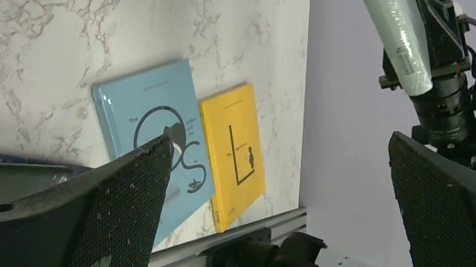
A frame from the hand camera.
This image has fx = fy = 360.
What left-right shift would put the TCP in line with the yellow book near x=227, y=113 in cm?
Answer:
For the yellow book near x=227, y=113: 8.8 centimeters left.
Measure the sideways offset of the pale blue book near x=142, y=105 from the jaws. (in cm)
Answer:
16.7 centimeters left, approximately.
